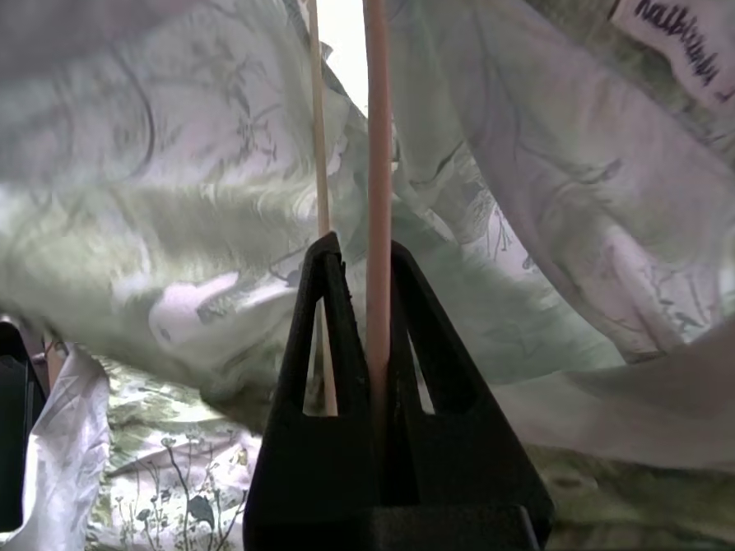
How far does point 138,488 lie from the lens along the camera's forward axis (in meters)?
0.336

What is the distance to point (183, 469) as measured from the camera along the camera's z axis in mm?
330

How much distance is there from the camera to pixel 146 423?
34.9 centimetres

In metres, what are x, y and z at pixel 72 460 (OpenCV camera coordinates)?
(-0.233, 0.146, 0.399)

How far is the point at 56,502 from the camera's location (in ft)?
1.253

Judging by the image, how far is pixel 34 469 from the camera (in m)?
0.391

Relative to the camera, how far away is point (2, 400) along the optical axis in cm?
40.4

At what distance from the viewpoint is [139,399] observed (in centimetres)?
36.2

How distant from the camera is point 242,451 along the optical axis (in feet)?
1.070

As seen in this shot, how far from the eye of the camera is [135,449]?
34.3cm
